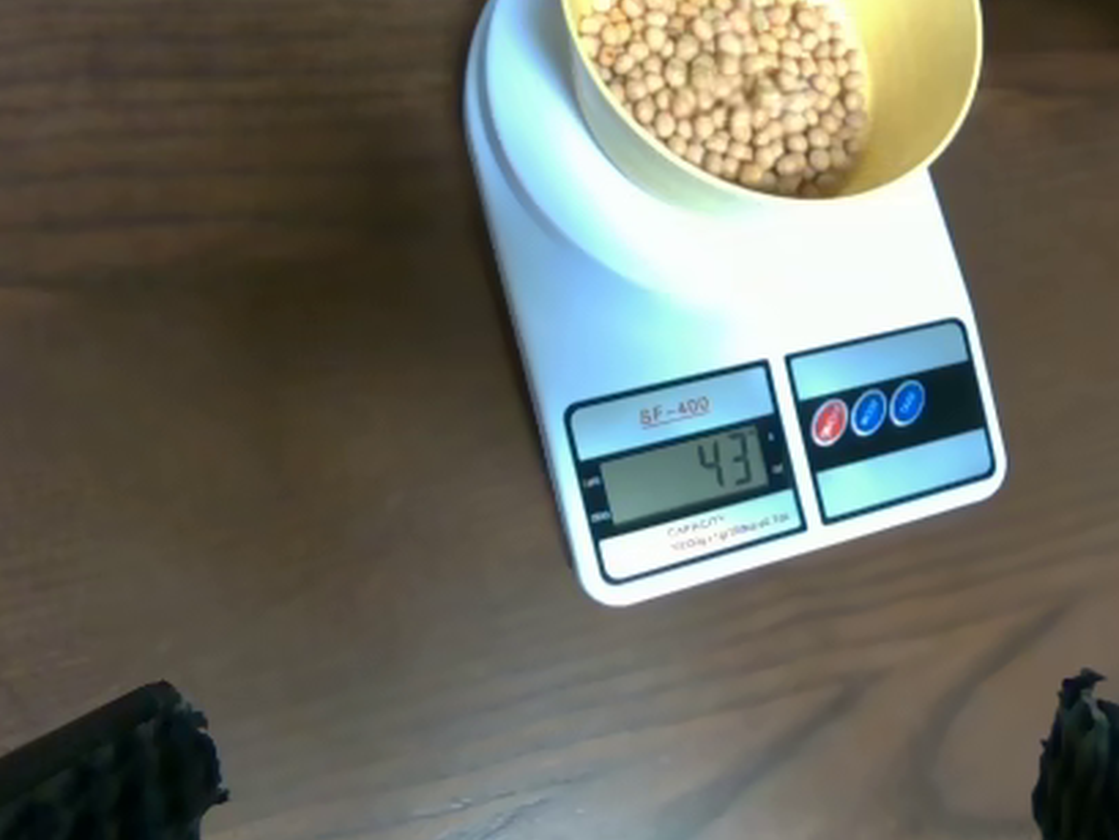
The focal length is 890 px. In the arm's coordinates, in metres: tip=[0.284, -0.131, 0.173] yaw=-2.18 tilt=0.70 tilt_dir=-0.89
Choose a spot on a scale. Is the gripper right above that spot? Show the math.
Scale: pixel (707, 354)
Where the gripper would land: (489, 673)
Error right in the image ≈ 0.061 m
Error up in the image ≈ 0.096 m
Image right, in the arm's axes = (cos(yaw), sin(yaw)) = (cos(-2.18), sin(-2.18)) = (-0.572, -0.820)
Image up, in the arm's axes = (-sin(yaw), cos(yaw)) = (0.820, -0.572)
Move = error right * image right + error up * image up = 0.061 * (-0.572, -0.820) + 0.096 * (0.820, -0.572) = (0.044, -0.105) m
Target = tip + move = (0.284, -0.131) + (0.044, -0.105) = (0.328, -0.236) m
Distance to move = sqrt(0.044^2 + (-0.105)^2) = 0.114 m
Lined up (within 0.02 m)? 0.114 >= 0.02, so no
